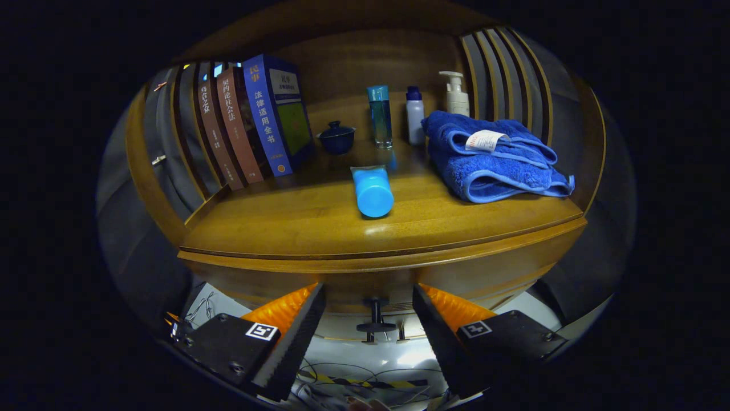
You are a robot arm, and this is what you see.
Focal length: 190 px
The camera sees the small dark lidded cup @ (x=336, y=138) at a depth of 29 centimeters.
The camera sees the folded blue towel @ (x=491, y=160) at a depth of 14 centimeters.
Measured point to point, the blue tube @ (x=372, y=189) and the folded blue towel @ (x=491, y=160) are 11 centimeters apart.
